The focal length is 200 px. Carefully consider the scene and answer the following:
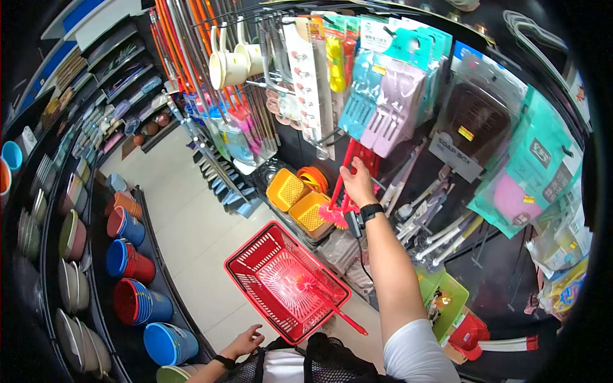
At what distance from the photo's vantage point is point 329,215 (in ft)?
2.729

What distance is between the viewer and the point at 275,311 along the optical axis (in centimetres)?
72.1

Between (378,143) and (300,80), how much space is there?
261 millimetres

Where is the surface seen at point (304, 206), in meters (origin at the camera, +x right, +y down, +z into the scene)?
(0.042, 0.147, 1.210)

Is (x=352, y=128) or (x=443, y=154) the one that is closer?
(x=443, y=154)

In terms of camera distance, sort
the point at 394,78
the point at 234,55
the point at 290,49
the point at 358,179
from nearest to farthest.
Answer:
the point at 394,78, the point at 290,49, the point at 358,179, the point at 234,55

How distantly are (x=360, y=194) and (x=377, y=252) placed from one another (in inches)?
5.93

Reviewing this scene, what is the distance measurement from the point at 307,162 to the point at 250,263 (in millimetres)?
882

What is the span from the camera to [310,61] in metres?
0.368

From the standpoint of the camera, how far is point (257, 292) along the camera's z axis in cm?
79.6

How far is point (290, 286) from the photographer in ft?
2.964

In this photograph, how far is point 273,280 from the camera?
94.8 cm

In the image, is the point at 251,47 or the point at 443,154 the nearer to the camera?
the point at 443,154

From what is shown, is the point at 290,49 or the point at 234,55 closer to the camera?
the point at 290,49

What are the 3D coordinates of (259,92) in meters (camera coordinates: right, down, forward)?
(-0.202, -0.482, 0.956)

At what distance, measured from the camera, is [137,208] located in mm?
1669

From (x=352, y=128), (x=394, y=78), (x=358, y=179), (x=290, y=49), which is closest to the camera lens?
(x=394, y=78)

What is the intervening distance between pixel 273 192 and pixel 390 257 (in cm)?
102.7

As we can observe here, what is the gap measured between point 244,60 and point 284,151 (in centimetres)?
89.5

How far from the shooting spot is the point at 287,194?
1309 millimetres

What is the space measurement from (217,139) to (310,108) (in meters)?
1.100

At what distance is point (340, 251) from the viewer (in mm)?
1064

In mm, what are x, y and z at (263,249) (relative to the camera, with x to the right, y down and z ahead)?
(-165, 322, 902)
